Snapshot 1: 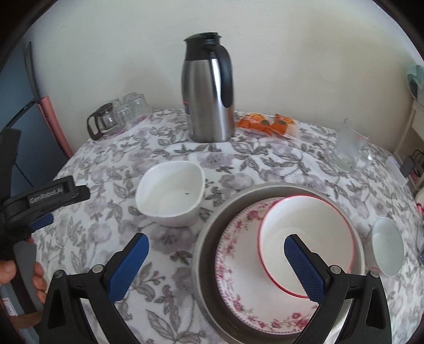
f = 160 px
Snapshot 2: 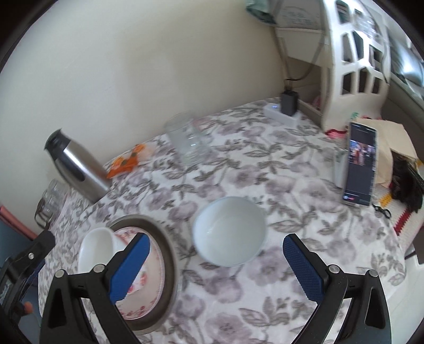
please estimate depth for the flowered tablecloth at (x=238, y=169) 36.3 centimeters
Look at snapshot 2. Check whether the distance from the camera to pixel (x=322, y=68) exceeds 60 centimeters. nope
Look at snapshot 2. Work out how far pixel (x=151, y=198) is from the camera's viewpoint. 38.3 centimeters
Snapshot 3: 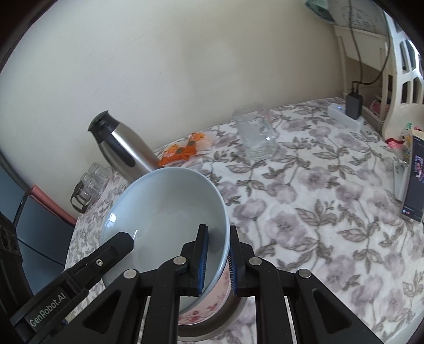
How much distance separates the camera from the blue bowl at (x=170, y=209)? 14.2 centimeters
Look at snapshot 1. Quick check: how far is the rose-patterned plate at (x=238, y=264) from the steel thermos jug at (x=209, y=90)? 32.6 centimeters
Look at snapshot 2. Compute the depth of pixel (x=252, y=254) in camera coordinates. 21.3 centimeters
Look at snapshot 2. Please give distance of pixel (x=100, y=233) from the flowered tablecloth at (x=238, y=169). 30.6 centimeters
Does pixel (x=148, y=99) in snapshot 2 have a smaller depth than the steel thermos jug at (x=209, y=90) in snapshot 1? nope
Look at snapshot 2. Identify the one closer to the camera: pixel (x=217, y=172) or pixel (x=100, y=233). pixel (x=100, y=233)
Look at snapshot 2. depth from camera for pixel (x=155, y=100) 48.6 centimeters
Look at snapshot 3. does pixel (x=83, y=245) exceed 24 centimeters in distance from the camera yep
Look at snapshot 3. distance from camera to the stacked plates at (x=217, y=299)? 19.8 centimeters
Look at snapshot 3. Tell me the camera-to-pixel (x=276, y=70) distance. 40.4 centimeters
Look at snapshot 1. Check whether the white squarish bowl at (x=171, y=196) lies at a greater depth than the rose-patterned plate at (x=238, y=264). yep
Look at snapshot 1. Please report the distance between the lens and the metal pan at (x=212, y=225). 19.6 centimeters
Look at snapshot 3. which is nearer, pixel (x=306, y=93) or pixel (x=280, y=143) pixel (x=280, y=143)
